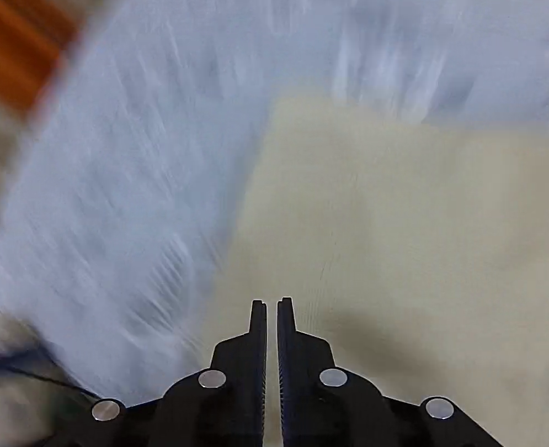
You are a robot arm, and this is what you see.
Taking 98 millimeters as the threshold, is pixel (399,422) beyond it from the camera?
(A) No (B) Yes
(A)
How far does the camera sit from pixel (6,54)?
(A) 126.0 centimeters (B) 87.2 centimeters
(B)
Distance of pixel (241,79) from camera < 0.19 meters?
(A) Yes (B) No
(B)
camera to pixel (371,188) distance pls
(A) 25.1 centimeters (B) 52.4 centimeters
(A)
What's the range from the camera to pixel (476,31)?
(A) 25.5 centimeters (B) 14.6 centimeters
(A)
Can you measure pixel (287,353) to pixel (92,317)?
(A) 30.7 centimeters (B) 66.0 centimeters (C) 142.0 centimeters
(A)
